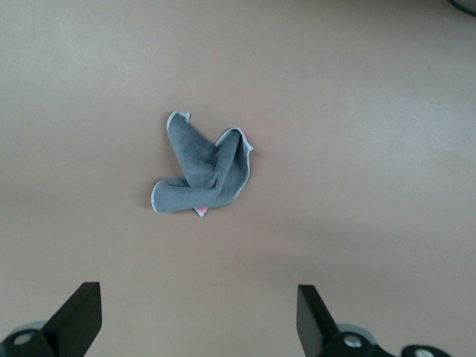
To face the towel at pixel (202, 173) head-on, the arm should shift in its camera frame up.
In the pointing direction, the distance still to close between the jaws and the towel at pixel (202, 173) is 357 millimeters.
